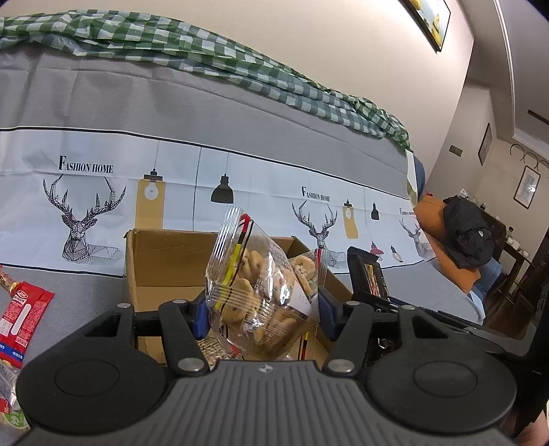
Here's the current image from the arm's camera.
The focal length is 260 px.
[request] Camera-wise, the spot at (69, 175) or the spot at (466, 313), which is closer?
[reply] spot at (69, 175)
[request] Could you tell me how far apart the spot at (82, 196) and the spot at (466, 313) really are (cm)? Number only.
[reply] 121.6
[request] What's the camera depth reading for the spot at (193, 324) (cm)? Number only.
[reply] 9.5
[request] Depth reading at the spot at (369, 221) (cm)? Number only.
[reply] 89.3
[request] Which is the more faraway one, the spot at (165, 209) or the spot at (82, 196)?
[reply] spot at (165, 209)
